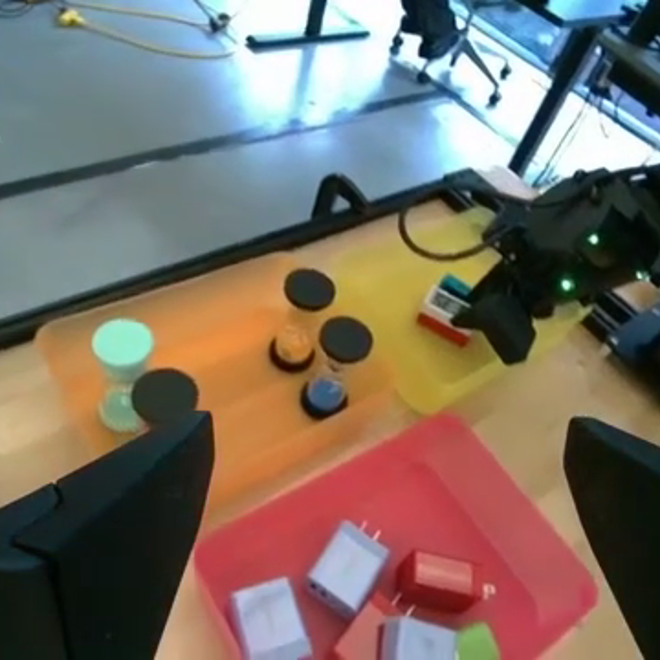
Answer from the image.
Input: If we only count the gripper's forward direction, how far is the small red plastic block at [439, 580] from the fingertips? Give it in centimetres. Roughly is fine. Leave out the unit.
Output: 26
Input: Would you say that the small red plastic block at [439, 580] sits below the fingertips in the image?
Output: yes
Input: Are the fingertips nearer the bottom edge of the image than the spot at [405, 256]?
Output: yes
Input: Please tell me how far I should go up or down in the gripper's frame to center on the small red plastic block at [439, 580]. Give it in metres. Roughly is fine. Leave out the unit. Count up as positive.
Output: -0.27
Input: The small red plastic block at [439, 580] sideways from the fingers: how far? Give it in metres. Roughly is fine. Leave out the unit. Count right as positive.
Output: 0.07
